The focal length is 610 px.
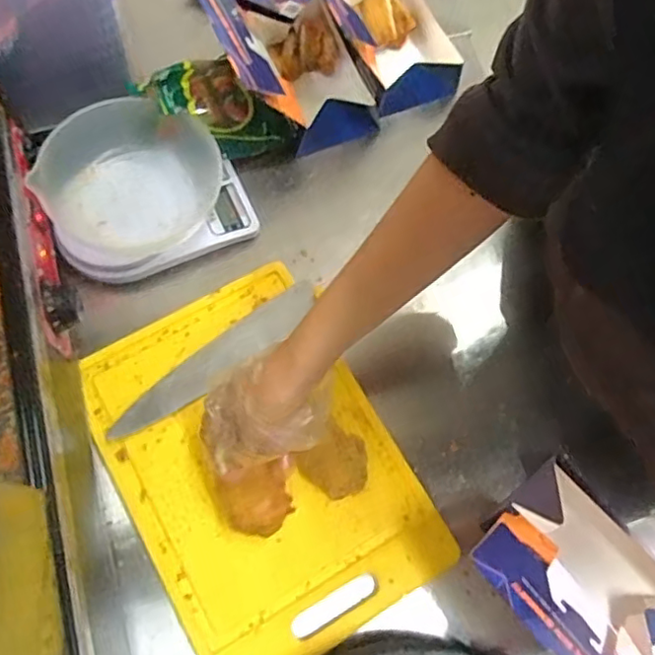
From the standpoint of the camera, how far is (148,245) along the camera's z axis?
1.993 ft

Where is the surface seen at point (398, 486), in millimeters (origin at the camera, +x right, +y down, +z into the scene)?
(67, 150, 576)

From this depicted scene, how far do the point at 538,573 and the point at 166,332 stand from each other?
400mm

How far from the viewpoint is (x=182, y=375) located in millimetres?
597

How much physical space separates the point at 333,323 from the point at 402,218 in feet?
0.300

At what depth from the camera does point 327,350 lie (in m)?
0.456

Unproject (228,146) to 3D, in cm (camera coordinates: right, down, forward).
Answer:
(-10.9, -19.9, 67.1)

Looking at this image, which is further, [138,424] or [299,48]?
[299,48]

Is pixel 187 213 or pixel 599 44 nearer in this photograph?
pixel 599 44

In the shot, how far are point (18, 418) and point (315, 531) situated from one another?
0.271 metres

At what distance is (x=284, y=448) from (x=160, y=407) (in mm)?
181

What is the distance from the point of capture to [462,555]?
56.5cm

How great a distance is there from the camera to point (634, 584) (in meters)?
0.560

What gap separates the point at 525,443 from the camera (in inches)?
23.92

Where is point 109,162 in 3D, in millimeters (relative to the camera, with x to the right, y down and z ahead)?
(-228, -173, 641)

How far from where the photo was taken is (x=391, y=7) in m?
0.746

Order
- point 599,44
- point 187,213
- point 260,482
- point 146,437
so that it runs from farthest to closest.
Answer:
point 187,213 → point 146,437 → point 260,482 → point 599,44

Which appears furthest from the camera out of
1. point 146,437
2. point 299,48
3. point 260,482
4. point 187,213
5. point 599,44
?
point 299,48

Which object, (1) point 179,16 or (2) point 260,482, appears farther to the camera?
(1) point 179,16

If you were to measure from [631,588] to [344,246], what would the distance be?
43.6cm

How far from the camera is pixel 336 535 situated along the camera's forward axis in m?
0.563

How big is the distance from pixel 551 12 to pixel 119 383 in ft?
1.555

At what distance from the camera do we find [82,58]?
628 mm
